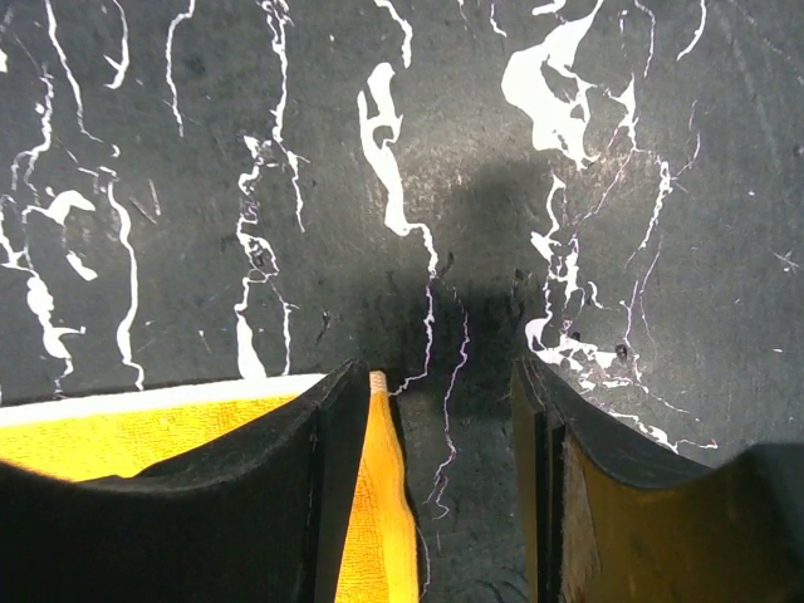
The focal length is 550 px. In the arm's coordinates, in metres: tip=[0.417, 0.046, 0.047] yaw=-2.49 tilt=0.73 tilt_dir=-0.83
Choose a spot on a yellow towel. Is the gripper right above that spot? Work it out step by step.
Yellow towel: at (97, 436)
Where the gripper would land: (449, 344)
Error right in the picture ≈ -0.125 m
Error up in the picture ≈ -0.034 m
Picture right, in the arm's axes = (cos(yaw), sin(yaw)) = (cos(-2.49), sin(-2.49)) = (-0.795, -0.606)
Picture up, in the arm's axes = (-sin(yaw), cos(yaw)) = (0.606, -0.795)
Move = error right * picture right + error up * picture up = -0.125 * (-0.795, -0.606) + (-0.034) * (0.606, -0.795) = (0.079, 0.103) m
Goal = tip + move = (0.417, 0.046) + (0.079, 0.103) = (0.496, 0.149) m
Distance to move = sqrt(0.079^2 + 0.103^2) = 0.130 m
Lined up (within 0.02 m)? 0.130 >= 0.02, so no
